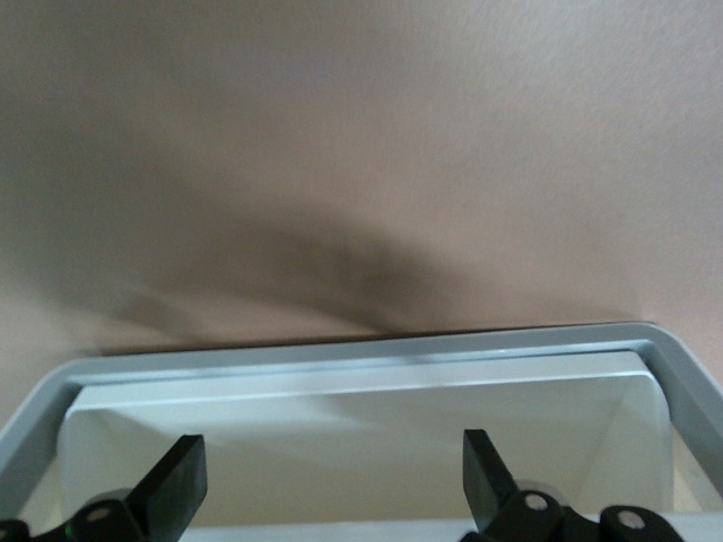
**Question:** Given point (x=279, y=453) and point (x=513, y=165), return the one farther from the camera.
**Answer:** Point (x=279, y=453).

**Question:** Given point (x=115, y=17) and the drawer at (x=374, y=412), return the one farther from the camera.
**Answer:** The drawer at (x=374, y=412).

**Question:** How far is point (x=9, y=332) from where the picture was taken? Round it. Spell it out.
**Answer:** Twenty centimetres.

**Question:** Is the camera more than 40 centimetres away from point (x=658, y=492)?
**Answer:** No.

